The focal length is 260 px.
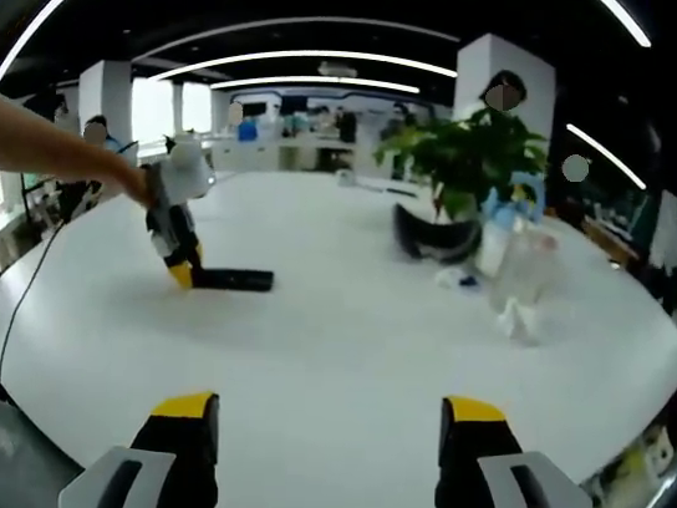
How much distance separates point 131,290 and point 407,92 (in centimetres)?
545.4

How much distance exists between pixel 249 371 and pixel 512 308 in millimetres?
348

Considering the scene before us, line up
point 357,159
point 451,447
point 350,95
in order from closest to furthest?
point 451,447 → point 357,159 → point 350,95

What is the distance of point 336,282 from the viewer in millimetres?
392

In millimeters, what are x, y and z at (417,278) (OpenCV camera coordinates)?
(130, 39, 418)

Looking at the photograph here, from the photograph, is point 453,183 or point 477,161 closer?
point 477,161

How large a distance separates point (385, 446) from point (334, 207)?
602mm

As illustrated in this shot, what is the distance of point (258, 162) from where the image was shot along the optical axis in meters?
2.674

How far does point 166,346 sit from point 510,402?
1.295 feet

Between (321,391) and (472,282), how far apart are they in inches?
12.68

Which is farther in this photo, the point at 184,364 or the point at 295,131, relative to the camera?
the point at 295,131

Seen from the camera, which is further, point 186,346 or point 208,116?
point 208,116

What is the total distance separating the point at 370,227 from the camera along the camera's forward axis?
597mm

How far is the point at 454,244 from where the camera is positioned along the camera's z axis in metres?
0.461

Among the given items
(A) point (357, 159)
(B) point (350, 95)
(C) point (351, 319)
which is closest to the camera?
(C) point (351, 319)

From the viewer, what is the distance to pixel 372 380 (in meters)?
0.241

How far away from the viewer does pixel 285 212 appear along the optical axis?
647 mm

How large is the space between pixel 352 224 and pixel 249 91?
5.399 metres

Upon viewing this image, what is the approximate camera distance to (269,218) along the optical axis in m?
0.600

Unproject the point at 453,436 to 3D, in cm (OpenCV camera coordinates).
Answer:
(4.2, 6.4, 7.1)

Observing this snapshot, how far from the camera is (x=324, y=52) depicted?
3679 millimetres

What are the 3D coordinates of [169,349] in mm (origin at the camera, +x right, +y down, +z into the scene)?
(-191, 106, 241)

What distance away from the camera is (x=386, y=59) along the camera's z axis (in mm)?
3730
